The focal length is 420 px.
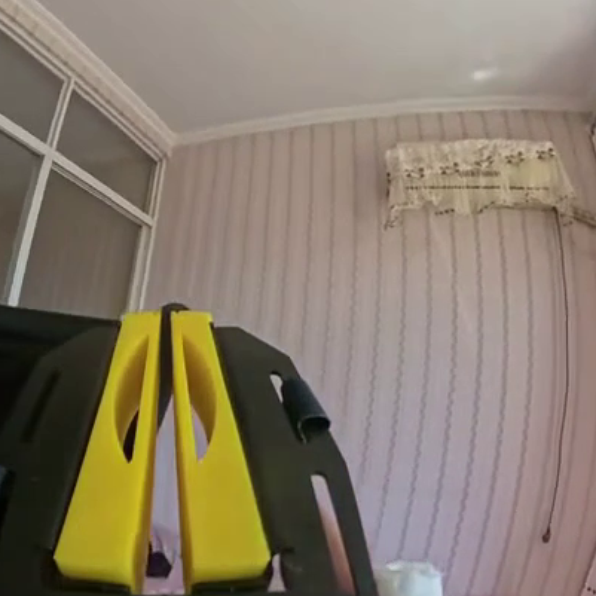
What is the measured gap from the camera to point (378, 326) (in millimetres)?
2153

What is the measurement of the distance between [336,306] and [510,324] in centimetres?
88.6

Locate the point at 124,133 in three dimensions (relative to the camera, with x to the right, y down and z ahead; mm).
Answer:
(-1012, -1033, 2302)

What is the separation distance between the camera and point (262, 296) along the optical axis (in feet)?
7.855

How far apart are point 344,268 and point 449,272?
548mm

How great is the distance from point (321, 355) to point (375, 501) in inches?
30.90

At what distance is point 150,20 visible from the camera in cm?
167.7

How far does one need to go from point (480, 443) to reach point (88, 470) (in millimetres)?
2142

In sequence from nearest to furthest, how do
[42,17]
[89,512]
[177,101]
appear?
[89,512] < [42,17] < [177,101]

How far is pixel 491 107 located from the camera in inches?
88.85

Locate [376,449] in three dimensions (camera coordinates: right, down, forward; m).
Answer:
(0.413, 0.724, 2.013)

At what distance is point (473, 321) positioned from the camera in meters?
2.024

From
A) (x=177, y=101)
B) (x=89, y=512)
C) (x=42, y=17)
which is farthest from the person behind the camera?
(x=177, y=101)

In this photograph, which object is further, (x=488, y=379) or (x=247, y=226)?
(x=247, y=226)

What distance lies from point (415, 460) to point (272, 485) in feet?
6.895

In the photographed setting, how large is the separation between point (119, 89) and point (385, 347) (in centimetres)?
201.1

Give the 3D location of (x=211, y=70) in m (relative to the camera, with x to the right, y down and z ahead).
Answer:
(-0.405, -1.252, 2.095)

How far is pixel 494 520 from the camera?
1.775m

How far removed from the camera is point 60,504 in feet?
0.185

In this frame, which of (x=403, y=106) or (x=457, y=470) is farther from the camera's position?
(x=403, y=106)

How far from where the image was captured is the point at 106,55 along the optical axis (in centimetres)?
186.2

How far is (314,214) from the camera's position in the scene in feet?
7.864

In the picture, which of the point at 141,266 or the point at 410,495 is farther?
the point at 141,266
